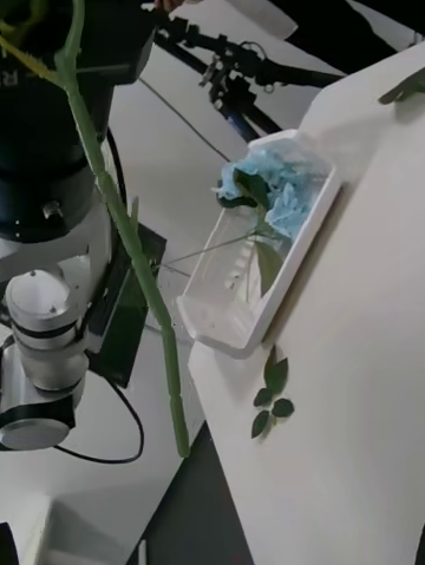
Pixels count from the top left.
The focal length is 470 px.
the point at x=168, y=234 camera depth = 2566 millimetres
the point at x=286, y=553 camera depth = 500 millimetres
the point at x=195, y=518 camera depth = 2492 millimetres
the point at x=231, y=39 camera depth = 2329 millimetres
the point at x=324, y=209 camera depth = 730 millimetres
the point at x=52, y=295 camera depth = 409 millimetres
